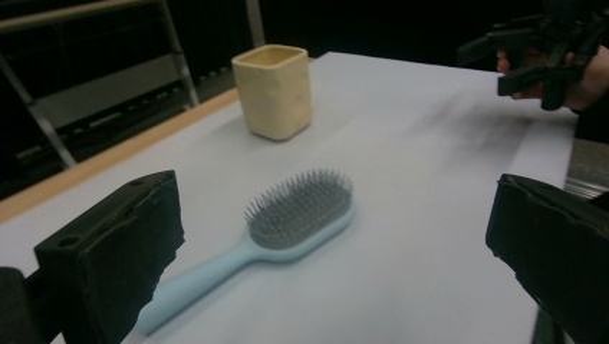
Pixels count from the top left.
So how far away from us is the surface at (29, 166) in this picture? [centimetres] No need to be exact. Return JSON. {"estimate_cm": 170}
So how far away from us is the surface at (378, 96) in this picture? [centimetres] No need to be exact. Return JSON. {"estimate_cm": 54}
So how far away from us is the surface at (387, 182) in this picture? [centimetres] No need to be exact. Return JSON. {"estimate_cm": 36}
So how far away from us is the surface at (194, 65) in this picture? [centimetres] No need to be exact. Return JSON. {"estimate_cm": 226}
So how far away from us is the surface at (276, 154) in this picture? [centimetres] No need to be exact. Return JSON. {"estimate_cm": 43}
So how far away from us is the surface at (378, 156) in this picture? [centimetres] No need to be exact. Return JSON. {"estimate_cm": 40}
